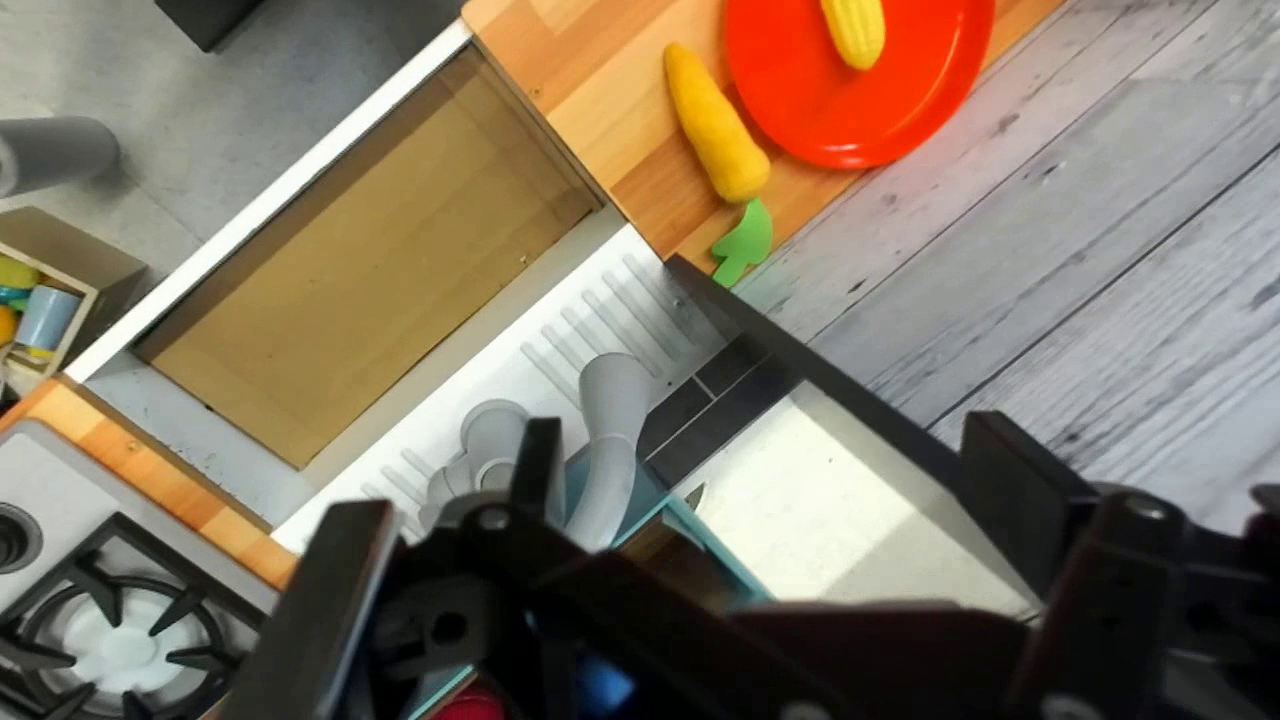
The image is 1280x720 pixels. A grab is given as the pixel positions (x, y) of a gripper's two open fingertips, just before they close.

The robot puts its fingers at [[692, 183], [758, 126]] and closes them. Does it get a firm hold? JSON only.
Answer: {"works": true}

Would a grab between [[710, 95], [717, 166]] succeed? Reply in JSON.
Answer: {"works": false, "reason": "too_narrow"}

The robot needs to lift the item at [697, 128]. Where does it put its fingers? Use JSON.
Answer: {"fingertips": [[686, 170], [753, 117]]}

